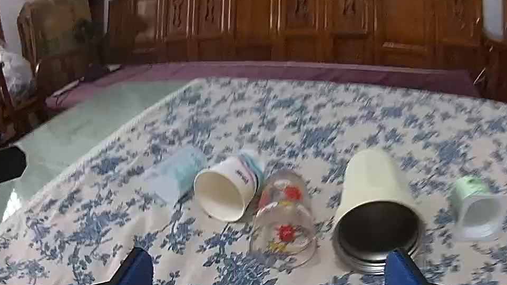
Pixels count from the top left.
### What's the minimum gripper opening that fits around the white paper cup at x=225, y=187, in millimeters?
Roughly 87 mm.

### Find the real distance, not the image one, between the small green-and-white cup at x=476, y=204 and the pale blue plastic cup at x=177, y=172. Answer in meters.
Roughly 0.372 m.

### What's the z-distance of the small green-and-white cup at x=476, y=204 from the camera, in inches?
Roughly 11.8 in.

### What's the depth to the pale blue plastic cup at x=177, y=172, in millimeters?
Roughly 428 mm.

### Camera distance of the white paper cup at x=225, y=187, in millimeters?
Roughly 380 mm.

